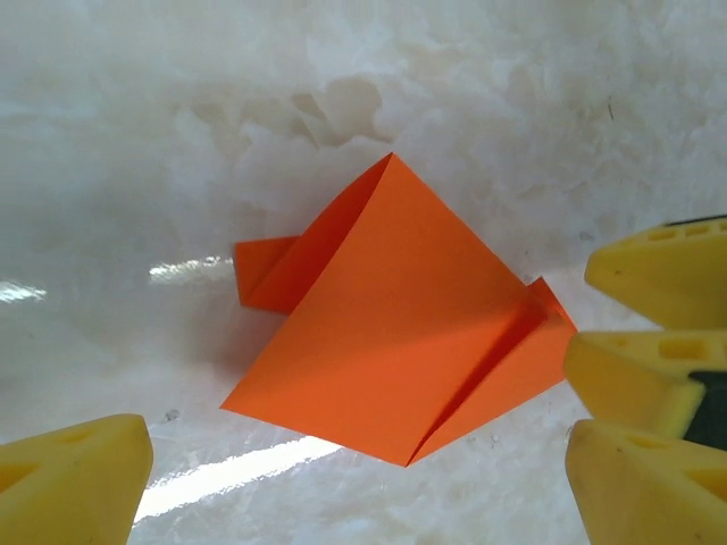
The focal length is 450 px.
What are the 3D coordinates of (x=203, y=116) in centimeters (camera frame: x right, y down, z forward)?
(-5.1, -5.4, 14.9)

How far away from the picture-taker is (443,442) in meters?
0.191

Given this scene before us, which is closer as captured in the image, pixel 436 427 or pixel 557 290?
pixel 436 427

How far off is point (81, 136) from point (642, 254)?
0.200 meters

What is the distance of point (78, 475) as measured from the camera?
0.234 ft

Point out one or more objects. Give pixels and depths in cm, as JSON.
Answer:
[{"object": "pale marble-patterned table", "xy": [170, 114], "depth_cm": 14.4}]

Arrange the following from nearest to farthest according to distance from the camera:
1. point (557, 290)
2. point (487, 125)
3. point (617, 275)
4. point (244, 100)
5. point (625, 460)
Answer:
1. point (625, 460)
2. point (244, 100)
3. point (617, 275)
4. point (487, 125)
5. point (557, 290)

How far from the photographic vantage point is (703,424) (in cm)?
9.2

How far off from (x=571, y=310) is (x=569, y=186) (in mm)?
69

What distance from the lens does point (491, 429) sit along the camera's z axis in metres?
0.218

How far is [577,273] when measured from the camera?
250 millimetres

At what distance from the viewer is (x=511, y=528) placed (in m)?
0.226

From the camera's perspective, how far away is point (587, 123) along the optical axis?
0.252 meters

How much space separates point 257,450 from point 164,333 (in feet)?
0.177

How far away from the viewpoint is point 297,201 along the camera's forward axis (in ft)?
0.545

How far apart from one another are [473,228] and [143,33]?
0.495 feet

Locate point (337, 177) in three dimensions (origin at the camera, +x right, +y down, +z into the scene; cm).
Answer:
(-0.7, -3.8, 17.4)

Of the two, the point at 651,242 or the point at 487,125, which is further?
the point at 487,125
